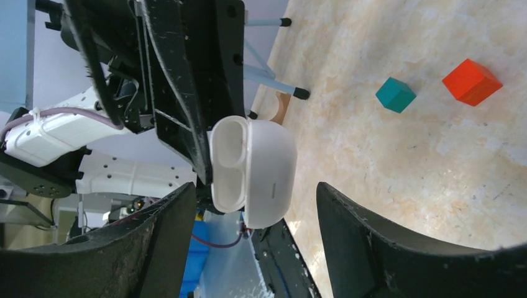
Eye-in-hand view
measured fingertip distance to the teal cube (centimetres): 20.5
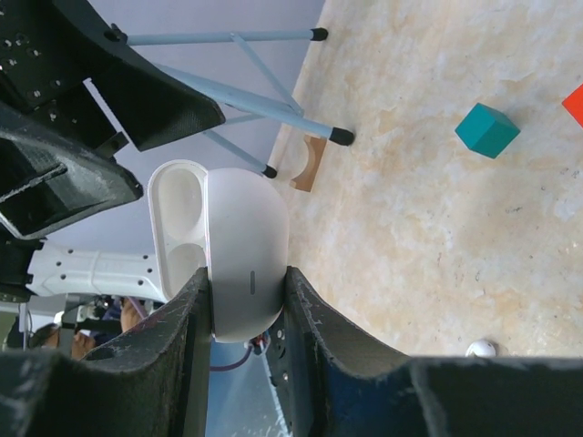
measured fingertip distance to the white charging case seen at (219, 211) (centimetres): 4.3
